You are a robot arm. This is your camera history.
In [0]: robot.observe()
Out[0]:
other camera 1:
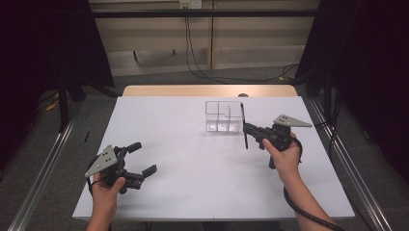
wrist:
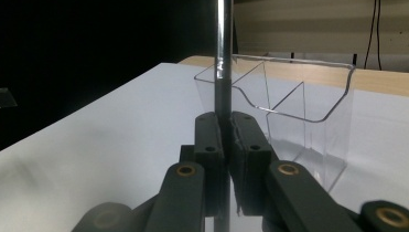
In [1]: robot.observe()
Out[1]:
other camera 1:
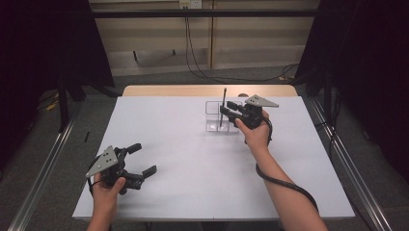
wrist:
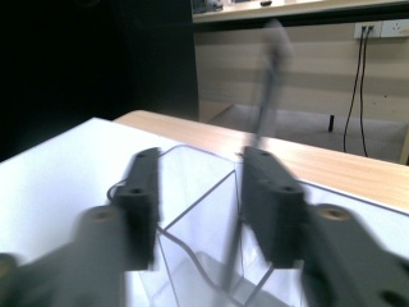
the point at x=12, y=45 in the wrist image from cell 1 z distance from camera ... 39 inches
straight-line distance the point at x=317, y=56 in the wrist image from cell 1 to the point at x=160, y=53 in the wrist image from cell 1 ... 28 inches
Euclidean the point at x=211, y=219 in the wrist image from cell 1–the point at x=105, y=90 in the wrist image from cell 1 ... 55 inches
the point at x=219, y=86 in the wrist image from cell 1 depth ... 65 inches
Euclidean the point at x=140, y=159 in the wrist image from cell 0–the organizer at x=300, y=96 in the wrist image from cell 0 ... 8 inches
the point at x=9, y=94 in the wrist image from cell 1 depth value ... 40 inches
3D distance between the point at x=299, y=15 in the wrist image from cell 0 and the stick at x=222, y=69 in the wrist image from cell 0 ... 60 inches
